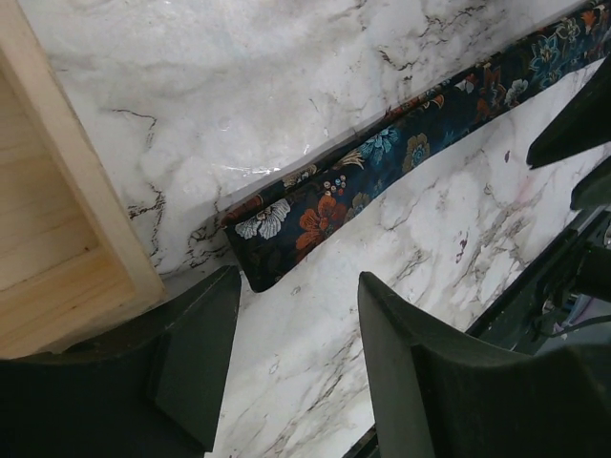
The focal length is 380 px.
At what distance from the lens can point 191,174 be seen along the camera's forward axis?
0.14 m

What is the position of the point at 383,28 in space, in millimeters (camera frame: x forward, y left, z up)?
(184, -37, 102)

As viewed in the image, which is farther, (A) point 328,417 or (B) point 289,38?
(A) point 328,417

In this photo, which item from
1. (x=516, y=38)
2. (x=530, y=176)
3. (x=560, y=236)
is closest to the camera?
(x=516, y=38)

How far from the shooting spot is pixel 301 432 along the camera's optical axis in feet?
0.75

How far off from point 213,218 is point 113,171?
0.04 metres

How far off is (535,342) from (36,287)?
50.8cm

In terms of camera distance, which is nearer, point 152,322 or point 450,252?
point 152,322

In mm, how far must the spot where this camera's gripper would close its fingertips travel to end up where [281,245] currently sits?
15

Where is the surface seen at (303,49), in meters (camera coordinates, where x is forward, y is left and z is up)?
(0.160, 0.002, 0.079)

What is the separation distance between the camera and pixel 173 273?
0.492ft

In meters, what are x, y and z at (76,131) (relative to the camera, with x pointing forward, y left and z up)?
(0.076, 0.047, 0.021)

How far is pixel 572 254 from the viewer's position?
1.453 feet

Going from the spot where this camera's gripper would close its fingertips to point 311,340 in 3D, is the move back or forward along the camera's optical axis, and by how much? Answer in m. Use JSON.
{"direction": "forward", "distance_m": 0.062}

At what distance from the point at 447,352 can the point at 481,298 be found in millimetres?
300

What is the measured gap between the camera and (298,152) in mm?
172

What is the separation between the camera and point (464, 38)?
225mm

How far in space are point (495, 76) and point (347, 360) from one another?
0.20 meters

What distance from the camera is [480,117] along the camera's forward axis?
23.5 cm

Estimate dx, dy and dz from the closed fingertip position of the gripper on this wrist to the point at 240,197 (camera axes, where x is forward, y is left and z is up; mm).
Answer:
(11, 23, 34)

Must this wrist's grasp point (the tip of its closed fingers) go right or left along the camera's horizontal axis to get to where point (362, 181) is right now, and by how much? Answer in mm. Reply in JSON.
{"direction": "right", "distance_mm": 32}

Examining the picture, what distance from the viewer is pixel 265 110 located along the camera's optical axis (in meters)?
0.16

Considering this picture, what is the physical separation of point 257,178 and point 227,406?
0.376ft

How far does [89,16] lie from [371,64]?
12.4 cm

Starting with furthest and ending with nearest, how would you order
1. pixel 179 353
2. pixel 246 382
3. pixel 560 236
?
pixel 560 236 > pixel 246 382 > pixel 179 353

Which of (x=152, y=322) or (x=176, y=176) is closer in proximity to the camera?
(x=152, y=322)

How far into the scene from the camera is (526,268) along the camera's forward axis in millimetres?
395
